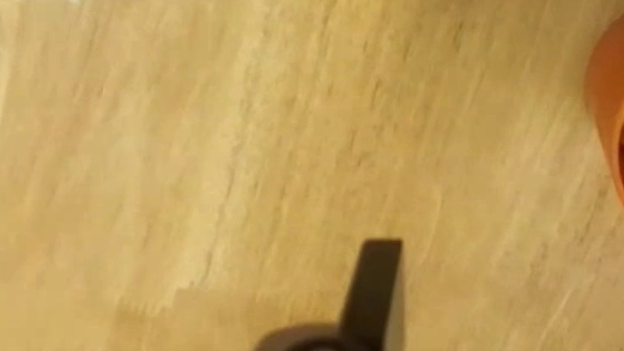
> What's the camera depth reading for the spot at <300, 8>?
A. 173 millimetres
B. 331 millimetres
B.
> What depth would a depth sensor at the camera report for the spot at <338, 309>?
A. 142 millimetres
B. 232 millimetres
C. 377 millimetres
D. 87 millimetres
C.
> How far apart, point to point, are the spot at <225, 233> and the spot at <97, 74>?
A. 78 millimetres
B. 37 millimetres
A.
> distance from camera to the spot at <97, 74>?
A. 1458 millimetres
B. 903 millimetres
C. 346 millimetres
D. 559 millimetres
C.
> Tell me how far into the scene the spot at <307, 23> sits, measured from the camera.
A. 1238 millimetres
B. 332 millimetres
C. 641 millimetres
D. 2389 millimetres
B.
